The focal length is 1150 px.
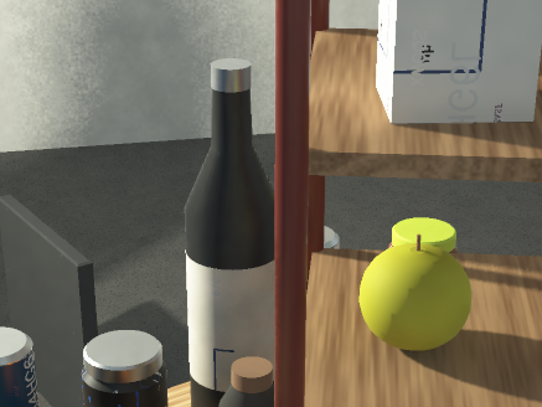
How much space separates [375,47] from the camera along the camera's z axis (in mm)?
745

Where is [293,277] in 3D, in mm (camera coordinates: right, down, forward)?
(11, 38, 590)

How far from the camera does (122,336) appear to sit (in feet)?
2.911

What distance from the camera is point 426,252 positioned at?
0.701 m

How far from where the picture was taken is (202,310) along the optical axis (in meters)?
0.906

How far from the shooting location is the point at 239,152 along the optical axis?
34.26 inches

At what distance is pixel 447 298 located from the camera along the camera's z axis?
685 mm

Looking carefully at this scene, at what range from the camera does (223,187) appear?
2.853ft

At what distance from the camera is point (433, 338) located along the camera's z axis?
69.1 cm

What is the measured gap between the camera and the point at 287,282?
1.940 feet
